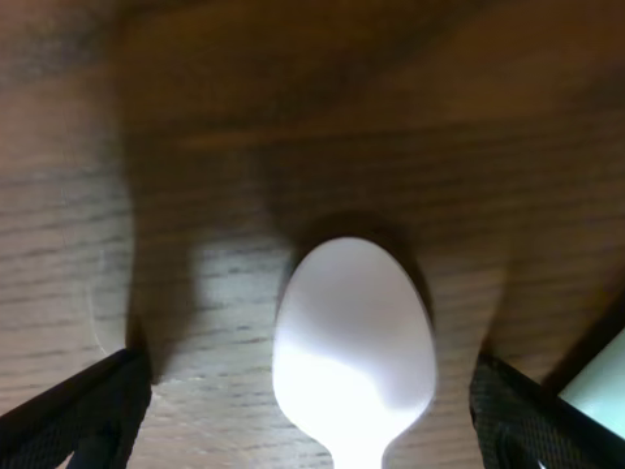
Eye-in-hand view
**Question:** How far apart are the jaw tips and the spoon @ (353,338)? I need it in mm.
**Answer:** Something like 20 mm.

